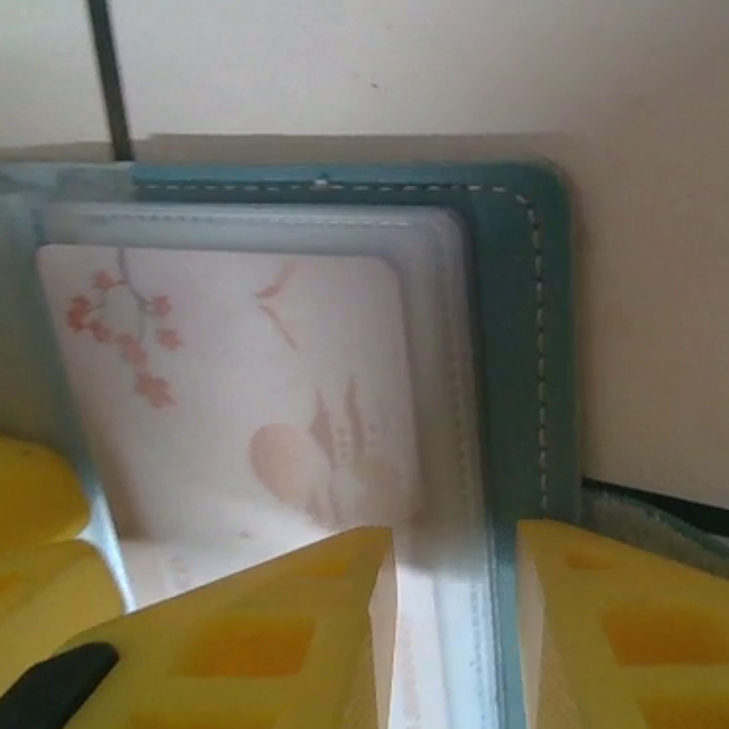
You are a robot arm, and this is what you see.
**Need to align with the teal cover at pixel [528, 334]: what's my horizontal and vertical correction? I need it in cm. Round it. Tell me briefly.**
Just 1 centimeter right and 3 centimeters up.

